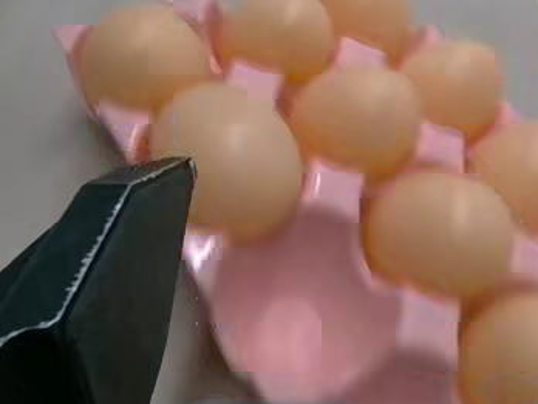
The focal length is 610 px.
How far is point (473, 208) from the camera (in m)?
0.155
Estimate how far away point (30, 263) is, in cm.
6.3
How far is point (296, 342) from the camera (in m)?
0.148
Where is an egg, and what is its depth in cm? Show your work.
Position in the image: (241, 147)
Edges: (190, 90), (271, 231)
Span in pixels = √((271 - 190)² + (231 - 90)²) = 163 px
True span ≈ 4.1 cm
Depth = focal length × true span / span in pixels = 610 × 4.1 / 163 = 15.3 cm
